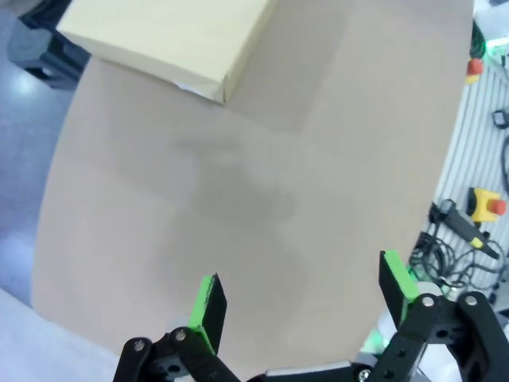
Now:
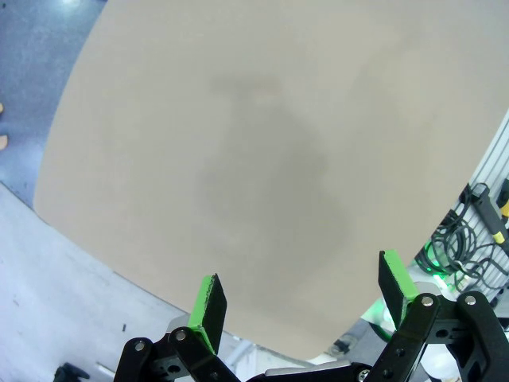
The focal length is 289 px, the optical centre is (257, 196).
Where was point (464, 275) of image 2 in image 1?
[450, 288]
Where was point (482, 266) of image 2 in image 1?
[467, 273]
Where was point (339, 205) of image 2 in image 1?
[313, 261]
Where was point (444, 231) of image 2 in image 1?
[421, 254]
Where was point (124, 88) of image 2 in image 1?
[99, 191]
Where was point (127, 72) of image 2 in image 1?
[99, 175]
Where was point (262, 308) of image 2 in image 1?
[265, 366]
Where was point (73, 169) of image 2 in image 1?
[65, 270]
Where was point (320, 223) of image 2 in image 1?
[300, 280]
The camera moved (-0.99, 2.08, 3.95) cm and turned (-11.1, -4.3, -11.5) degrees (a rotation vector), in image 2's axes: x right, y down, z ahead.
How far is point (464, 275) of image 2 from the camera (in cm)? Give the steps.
In image 1: (450, 288)
Lens distortion: too large to triangulate
Depth ≈ 51.0 cm
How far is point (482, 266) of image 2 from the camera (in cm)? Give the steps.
In image 1: (467, 273)
Lens distortion: too large to triangulate
Depth ≈ 52.5 cm
